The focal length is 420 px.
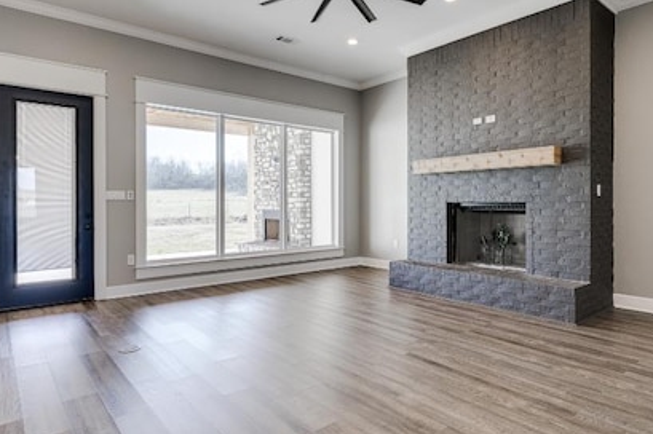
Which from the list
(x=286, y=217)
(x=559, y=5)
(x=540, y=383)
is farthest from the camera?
(x=286, y=217)

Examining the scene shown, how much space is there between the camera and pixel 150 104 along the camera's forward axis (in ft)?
17.9

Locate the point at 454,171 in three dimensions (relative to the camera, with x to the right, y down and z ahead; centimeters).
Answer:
(162, -58, 520)

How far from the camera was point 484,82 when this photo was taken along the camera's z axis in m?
4.94

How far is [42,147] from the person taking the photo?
4848 mm

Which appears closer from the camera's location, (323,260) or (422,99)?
(422,99)

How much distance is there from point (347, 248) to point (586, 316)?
4.18m

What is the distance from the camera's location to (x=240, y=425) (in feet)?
7.43

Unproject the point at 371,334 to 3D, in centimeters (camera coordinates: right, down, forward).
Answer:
(41, 102, 369)

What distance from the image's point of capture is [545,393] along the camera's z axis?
248 centimetres

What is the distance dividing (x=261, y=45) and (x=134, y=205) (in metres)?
2.66

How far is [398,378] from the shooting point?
275 cm

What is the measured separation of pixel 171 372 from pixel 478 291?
10.4ft

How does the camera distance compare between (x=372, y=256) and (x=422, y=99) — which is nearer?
(x=422, y=99)

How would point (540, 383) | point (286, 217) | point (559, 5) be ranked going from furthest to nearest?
point (286, 217)
point (559, 5)
point (540, 383)

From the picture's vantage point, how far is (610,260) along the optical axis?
4.37m

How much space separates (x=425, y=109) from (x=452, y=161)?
98 cm

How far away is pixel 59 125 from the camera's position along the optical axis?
4953 mm

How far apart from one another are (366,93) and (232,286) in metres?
4.12

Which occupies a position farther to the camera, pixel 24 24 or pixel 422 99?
pixel 422 99

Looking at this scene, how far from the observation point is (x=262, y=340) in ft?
11.8

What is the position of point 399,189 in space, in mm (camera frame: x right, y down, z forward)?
(1255, -472, 6987)

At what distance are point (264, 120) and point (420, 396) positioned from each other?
4.93 meters
